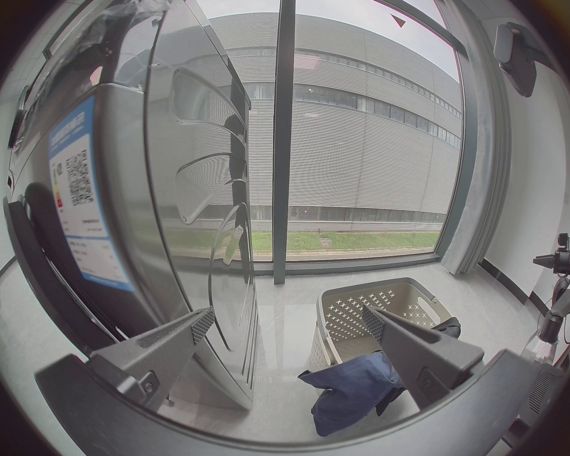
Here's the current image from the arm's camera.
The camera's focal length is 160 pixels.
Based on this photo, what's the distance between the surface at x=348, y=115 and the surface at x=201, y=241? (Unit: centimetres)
Roughly 92.5 cm.
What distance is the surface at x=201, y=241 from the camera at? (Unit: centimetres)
Roughly 14.9 cm.
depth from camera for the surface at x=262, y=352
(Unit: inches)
Roughly 20.7 in.
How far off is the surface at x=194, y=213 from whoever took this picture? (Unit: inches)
Roughly 5.2 in.
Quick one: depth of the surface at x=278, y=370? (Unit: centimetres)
Roughly 46.1 cm.
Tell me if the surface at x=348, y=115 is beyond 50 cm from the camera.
Yes.
